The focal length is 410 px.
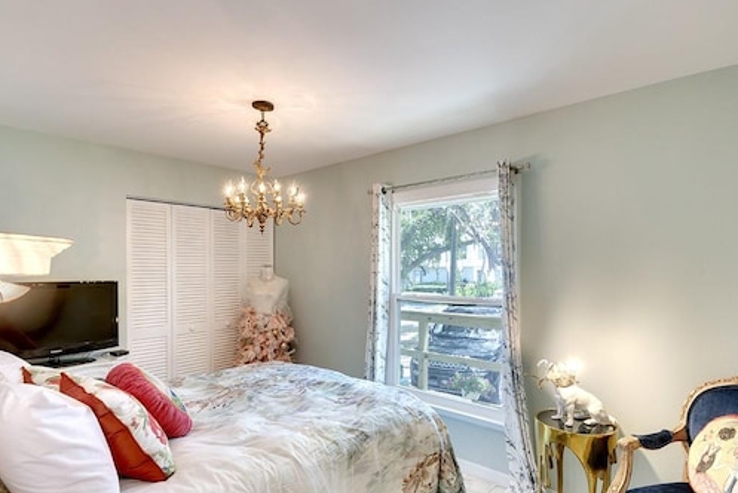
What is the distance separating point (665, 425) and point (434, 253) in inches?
72.4

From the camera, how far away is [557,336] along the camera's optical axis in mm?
2747

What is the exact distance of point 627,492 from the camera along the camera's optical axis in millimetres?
1959

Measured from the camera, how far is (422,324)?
11.5 ft

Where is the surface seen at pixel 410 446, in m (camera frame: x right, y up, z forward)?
(0.21, -1.02, 2.10)

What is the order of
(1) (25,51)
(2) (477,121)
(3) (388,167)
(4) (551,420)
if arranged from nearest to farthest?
1. (1) (25,51)
2. (4) (551,420)
3. (2) (477,121)
4. (3) (388,167)

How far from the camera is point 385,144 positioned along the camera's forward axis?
3525 millimetres

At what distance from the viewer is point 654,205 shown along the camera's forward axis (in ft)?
8.04

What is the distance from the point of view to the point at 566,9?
175 cm

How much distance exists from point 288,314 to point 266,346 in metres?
0.45

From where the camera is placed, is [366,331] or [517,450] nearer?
[517,450]

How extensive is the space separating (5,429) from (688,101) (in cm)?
334

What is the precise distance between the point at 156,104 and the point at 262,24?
121cm

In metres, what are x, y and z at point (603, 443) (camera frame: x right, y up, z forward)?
(1.23, -1.04, 2.20)

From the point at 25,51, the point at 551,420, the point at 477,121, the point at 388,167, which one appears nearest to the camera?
the point at 25,51

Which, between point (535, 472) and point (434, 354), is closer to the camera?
point (535, 472)

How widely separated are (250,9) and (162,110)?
4.42 ft

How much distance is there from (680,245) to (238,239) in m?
3.76

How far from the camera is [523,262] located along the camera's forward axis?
291 centimetres

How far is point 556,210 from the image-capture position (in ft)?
9.15

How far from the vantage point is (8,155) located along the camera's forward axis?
9.65 ft

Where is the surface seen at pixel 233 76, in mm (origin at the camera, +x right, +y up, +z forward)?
(-749, 934, 2256)

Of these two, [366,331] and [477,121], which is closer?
[477,121]
